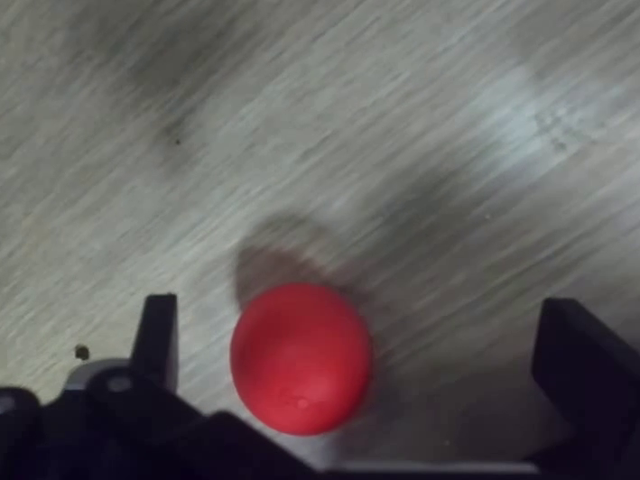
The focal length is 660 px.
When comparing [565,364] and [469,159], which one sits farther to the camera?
[469,159]

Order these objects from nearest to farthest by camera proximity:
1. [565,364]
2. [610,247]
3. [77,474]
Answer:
[77,474] < [565,364] < [610,247]

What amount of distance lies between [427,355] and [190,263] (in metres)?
0.08

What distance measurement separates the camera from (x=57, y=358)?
208 millimetres

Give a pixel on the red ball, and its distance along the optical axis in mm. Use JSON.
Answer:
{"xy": [301, 358], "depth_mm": 169}

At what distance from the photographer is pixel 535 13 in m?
0.17

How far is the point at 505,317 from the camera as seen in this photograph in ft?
0.68

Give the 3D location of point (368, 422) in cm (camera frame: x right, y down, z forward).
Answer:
(1.6, 6.0, 22.2)

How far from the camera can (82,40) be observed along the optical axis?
17.1 cm

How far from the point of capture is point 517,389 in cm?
21.8

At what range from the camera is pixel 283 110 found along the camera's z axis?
0.18 meters

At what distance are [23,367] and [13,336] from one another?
0.47 inches

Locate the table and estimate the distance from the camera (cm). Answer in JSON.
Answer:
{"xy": [22, 183], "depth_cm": 18.5}

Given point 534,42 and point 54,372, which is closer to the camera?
point 534,42

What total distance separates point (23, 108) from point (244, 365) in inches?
3.71

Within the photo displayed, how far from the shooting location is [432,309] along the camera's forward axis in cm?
20.5

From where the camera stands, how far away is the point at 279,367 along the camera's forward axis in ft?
0.56

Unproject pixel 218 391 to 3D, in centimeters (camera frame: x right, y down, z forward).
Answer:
(-3.3, 5.0, 21.5)

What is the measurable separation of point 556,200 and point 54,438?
0.15m
